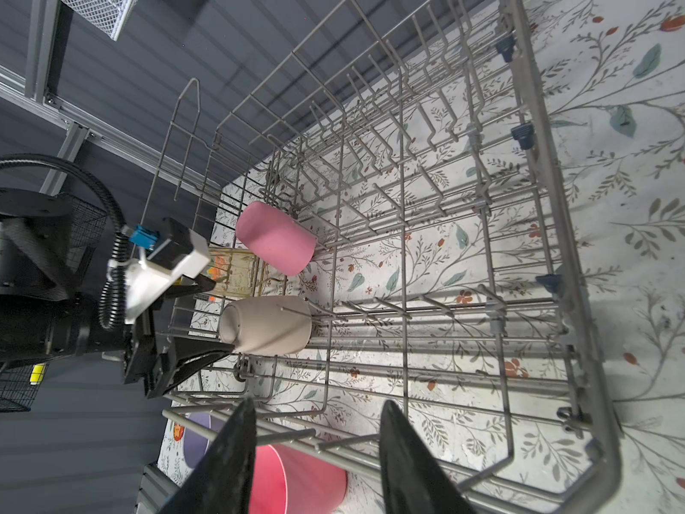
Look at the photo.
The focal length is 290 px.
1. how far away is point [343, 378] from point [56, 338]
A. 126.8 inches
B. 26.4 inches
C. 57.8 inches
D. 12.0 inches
D. 12.0 inches
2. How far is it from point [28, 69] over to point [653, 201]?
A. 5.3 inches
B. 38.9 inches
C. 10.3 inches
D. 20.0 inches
B. 38.9 inches
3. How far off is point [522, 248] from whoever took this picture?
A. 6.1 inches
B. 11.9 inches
B. 11.9 inches
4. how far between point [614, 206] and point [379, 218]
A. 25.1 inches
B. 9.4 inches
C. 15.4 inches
B. 9.4 inches
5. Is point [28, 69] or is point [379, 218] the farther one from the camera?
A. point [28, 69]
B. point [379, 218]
A. point [28, 69]
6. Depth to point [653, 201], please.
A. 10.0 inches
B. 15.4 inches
A. 10.0 inches
